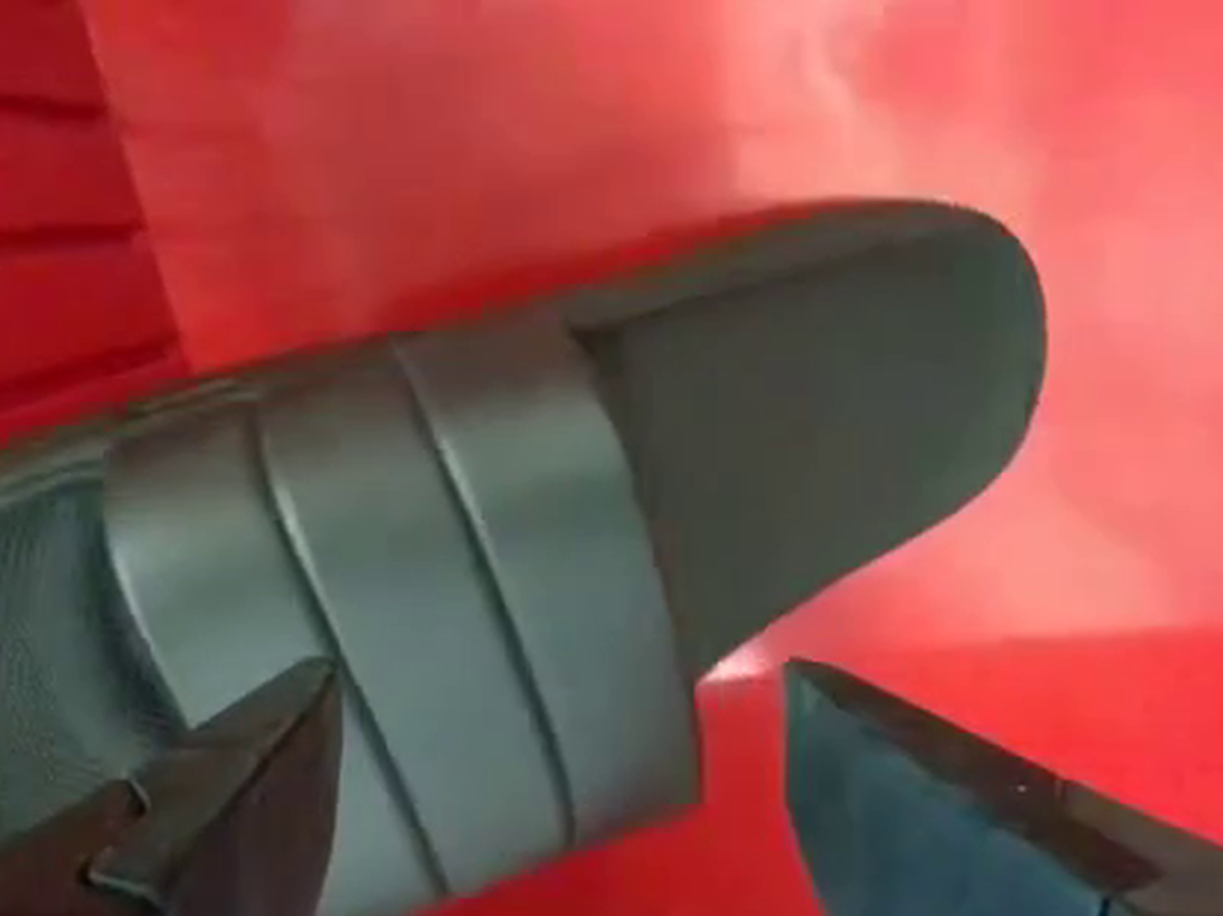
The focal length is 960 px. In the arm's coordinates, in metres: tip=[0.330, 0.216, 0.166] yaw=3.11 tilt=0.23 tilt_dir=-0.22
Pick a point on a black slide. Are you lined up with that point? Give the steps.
Black slide: pixel (426, 562)
Where the gripper would land: (656, 443)
Gap right in the picture ~ -0.025 m
Gap up in the picture ~ 0.006 m (measured parallel to the ground, though from here the point appears below the landing spot)
Picture right, in the arm's axes = (cos(yaw), sin(yaw)) = (cos(3.11), sin(3.11)) = (-1.000, 0.032)
Picture up, in the arm's axes = (-sin(yaw), cos(yaw)) = (-0.032, -1.000)
Move = gap right * picture right + gap up * picture up = -0.025 * (-1.000, 0.032) + 0.006 * (-0.032, -1.000) = (0.025, -0.007) m
New position = tip + move = (0.330, 0.216) + (0.025, -0.007) = (0.355, 0.209) m
Length of the move = sqrt(0.025**2 + (-0.007)**2) = 0.026 m
Lined up (within 0.02 m)? 0.026 >= 0.02, so no
